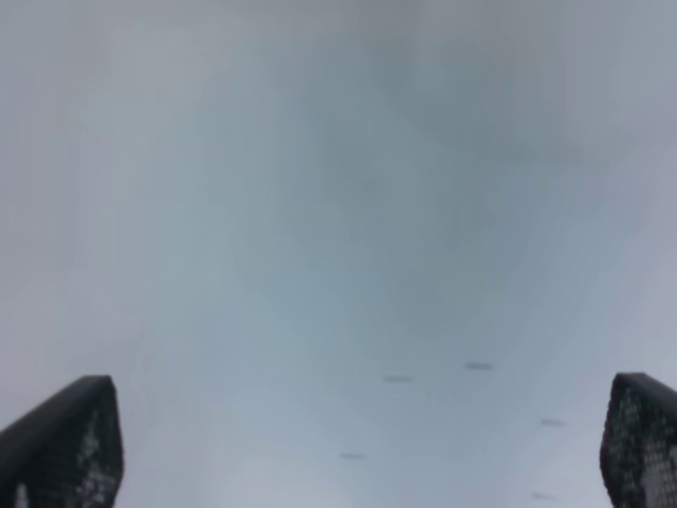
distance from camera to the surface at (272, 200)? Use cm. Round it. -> That's 24 centimetres.
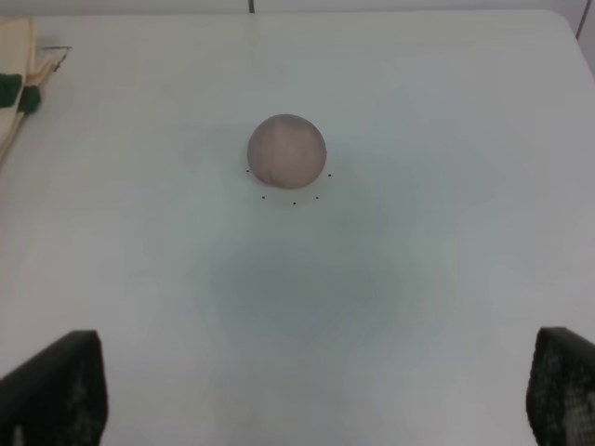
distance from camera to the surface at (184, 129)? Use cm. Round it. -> That's 58 centimetres.
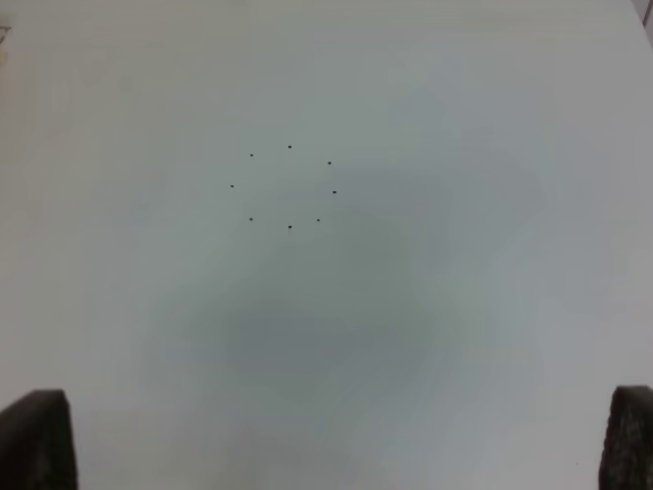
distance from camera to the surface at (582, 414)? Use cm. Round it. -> That's 40 centimetres.
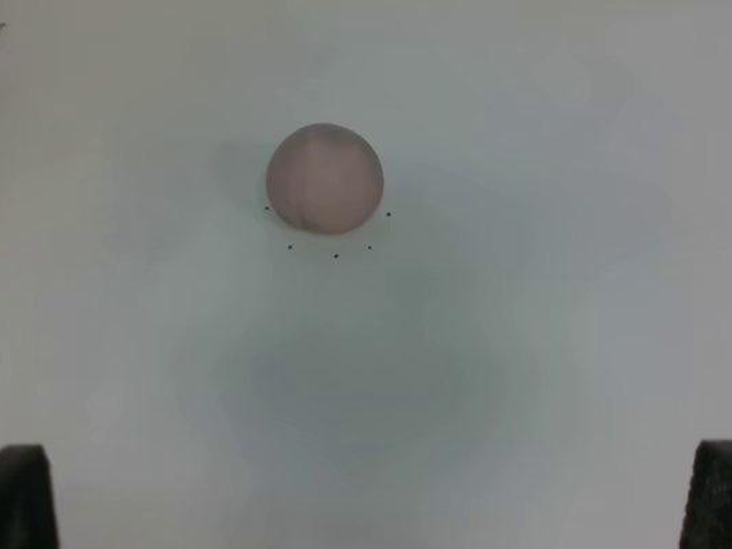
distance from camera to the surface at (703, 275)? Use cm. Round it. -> That's 48 centimetres.
